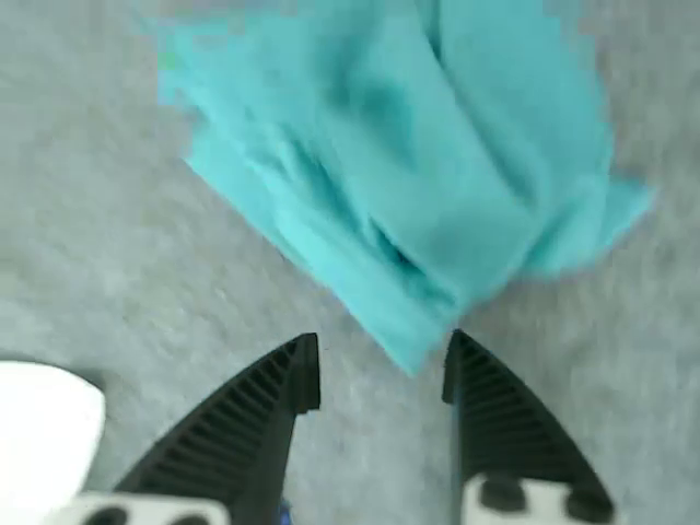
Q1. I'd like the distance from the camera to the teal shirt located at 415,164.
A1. 23.4 cm

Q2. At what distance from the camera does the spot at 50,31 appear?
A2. 25.0 cm

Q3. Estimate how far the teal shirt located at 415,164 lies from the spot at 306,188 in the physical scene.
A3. 5.3 cm

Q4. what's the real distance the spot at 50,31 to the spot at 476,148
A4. 22.0 cm

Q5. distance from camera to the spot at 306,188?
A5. 23.9 cm

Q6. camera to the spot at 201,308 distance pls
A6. 25.7 cm

